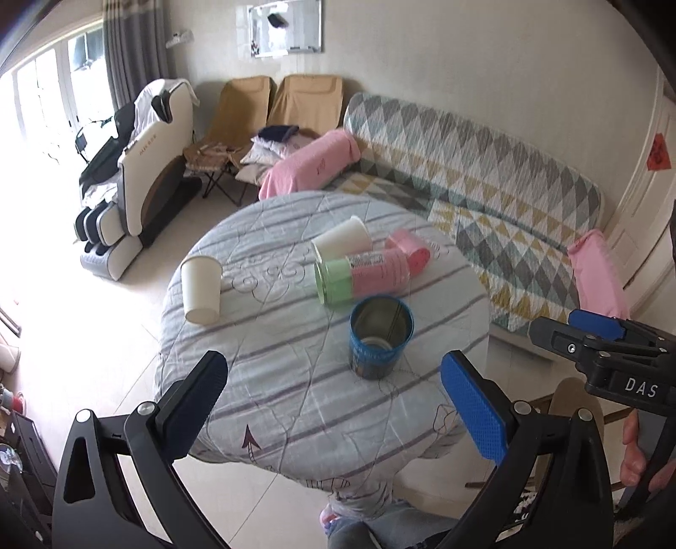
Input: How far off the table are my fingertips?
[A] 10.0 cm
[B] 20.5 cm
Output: [B] 20.5 cm
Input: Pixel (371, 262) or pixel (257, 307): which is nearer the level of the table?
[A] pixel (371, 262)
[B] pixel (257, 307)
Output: [B] pixel (257, 307)
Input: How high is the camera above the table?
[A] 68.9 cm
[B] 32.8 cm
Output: [B] 32.8 cm
